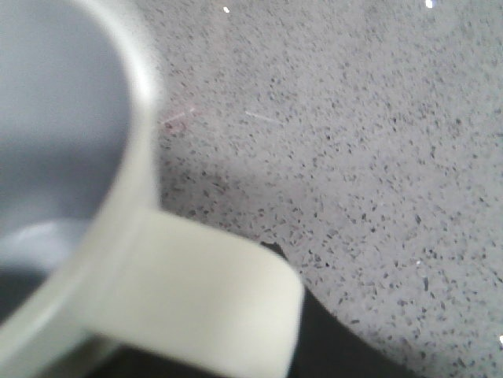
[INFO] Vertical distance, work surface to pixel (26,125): 2 inches
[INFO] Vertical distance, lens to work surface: 5 inches
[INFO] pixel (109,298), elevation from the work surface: 3 inches
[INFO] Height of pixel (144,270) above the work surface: 3 inches
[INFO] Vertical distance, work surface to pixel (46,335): 3 inches
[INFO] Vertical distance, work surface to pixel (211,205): 0 inches
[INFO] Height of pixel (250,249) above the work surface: 3 inches
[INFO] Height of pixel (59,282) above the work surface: 3 inches
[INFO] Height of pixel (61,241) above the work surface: 0 inches
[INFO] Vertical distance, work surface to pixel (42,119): 2 inches
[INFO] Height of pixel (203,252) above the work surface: 3 inches
